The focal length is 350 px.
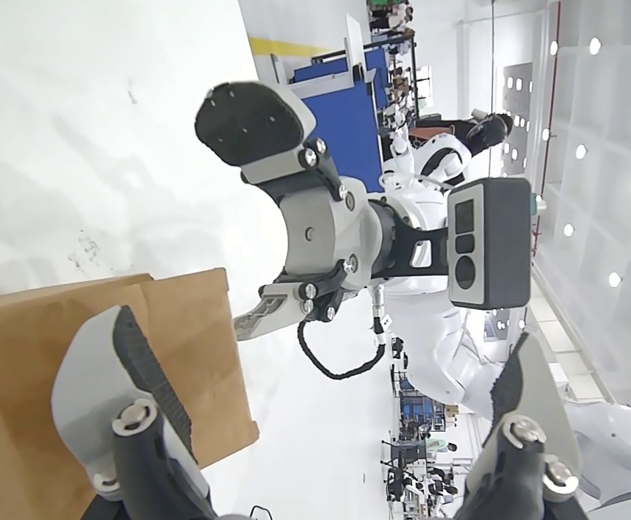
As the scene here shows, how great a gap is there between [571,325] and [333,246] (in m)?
7.92

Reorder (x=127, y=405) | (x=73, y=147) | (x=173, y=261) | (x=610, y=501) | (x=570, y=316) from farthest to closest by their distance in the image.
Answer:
1. (x=570, y=316)
2. (x=610, y=501)
3. (x=173, y=261)
4. (x=73, y=147)
5. (x=127, y=405)

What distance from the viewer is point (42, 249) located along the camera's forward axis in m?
0.20

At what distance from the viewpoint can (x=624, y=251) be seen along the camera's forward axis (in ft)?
17.27

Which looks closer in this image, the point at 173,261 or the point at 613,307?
the point at 173,261

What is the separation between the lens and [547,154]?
680.6 cm

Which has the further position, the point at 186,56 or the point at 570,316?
the point at 570,316

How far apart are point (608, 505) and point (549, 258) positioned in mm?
7878

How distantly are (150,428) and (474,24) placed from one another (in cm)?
860.6

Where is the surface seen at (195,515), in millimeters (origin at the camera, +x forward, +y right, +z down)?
(58, -22, 46)

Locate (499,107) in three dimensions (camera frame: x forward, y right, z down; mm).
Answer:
(6942, 3511, -2904)

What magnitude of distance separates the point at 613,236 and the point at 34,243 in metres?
7.27

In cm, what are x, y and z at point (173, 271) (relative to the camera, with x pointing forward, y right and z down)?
(30.9, -12.2, 1.0)

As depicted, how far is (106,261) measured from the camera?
0.799 ft

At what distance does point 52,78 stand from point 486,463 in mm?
296

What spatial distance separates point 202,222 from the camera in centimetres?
36.2

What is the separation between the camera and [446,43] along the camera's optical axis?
275.93 inches

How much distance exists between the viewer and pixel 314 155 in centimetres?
20.0

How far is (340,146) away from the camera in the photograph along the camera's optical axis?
3.644 ft

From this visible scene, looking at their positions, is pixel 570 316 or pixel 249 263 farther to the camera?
pixel 570 316

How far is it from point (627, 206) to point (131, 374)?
708.5 cm

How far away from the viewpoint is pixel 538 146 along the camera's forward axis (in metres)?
6.82

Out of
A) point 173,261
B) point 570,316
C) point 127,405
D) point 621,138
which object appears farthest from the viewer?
point 570,316
